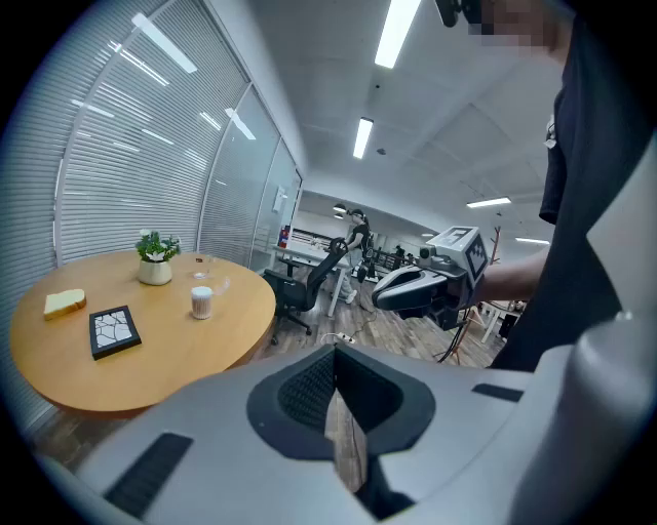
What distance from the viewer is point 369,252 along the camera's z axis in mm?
2476

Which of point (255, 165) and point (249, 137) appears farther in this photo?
point (255, 165)

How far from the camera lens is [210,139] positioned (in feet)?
2.940

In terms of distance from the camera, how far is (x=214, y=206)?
49.29 inches

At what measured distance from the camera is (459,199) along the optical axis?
3432 millimetres

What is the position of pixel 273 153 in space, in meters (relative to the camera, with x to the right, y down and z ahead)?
(-0.870, -1.675, 1.981)

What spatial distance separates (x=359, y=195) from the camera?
3.723 metres

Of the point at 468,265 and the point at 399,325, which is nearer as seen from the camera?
the point at 468,265

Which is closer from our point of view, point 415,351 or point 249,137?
point 249,137

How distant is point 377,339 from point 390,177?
3725 millimetres

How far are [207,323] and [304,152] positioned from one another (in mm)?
3857

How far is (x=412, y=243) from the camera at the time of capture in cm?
426.3

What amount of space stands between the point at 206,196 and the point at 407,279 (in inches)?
64.79

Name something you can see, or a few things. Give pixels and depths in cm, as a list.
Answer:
- container (202, 300): 32.3 cm

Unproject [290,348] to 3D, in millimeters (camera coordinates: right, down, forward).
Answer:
(-372, 777, 1282)

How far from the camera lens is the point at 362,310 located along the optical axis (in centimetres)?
246.9

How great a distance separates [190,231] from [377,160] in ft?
12.868

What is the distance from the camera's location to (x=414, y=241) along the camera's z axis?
166.99 inches
